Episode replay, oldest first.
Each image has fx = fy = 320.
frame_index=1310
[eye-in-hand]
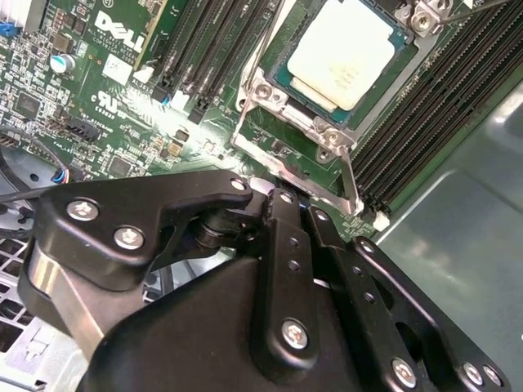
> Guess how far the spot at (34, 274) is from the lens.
~7.1 centimetres
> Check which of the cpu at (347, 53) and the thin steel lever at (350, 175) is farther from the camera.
The thin steel lever
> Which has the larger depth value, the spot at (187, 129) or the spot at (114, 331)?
The spot at (187, 129)
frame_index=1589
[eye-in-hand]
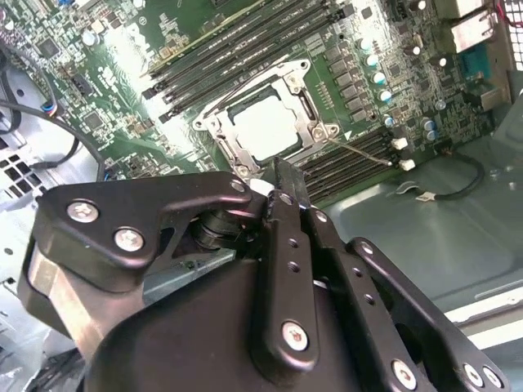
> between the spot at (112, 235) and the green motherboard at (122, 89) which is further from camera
The green motherboard at (122, 89)
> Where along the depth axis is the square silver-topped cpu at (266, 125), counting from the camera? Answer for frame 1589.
~25.7 centimetres
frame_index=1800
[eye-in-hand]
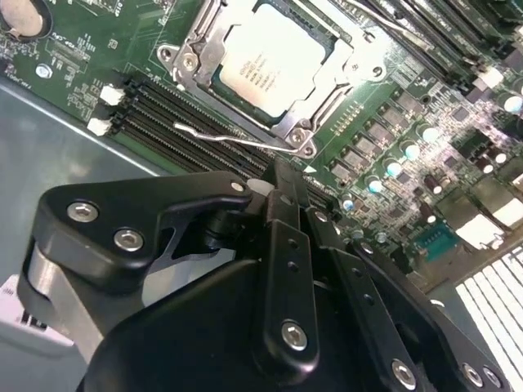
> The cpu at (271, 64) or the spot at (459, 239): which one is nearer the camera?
The cpu at (271, 64)
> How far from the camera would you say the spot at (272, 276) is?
~7.6 centimetres
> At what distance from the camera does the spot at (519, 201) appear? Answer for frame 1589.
~19.6 centimetres
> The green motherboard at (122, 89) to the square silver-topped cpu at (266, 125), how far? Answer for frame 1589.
~11.7 centimetres
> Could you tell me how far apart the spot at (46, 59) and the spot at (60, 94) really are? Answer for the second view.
~2.6 centimetres
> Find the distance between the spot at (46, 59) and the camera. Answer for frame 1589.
~24.5 centimetres
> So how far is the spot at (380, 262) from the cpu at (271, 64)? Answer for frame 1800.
~10.8 centimetres
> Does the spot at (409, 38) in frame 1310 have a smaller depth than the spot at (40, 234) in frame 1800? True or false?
False
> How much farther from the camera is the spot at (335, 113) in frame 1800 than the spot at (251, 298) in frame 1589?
10.6 centimetres
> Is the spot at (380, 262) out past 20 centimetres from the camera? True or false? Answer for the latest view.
False
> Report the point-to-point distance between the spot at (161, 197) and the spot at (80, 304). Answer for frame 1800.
~3.3 centimetres
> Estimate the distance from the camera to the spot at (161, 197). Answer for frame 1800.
~8.9 centimetres
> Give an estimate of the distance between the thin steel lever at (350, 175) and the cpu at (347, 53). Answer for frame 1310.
~6.8 centimetres
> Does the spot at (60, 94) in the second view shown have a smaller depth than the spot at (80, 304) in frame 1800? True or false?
False
